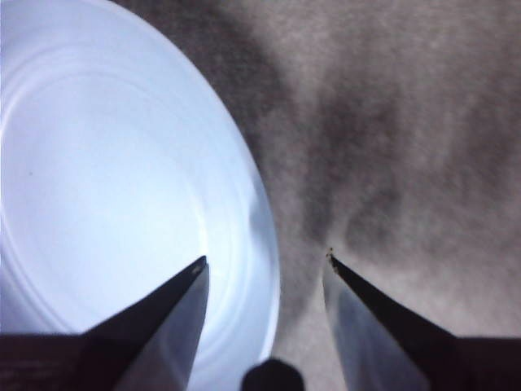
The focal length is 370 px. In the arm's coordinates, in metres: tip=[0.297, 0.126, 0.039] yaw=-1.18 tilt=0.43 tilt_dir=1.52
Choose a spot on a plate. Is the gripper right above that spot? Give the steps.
Plate: pixel (131, 179)
Spot straight below the gripper: (298, 253)
Offset right in the image ~ -0.075 m
Offset up in the image ~ 0.028 m
Image right, in the arm's axes = (cos(yaw), sin(yaw)) = (cos(-1.18), sin(-1.18)) = (0.381, -0.925)
Image up, in the arm's axes = (-sin(yaw), cos(yaw)) = (0.925, 0.381)
Move = offset right * image right + offset up * image up = -0.075 * (0.381, -0.925) + 0.028 * (0.925, 0.381) = (-0.003, 0.080) m
Goal = tip + move = (0.297, 0.126) + (-0.003, 0.080) = (0.294, 0.206) m
Distance to move = sqrt((-0.003)**2 + 0.080**2) = 0.080 m
Lined up (within 0.02 m)? 0.080 >= 0.02, so no
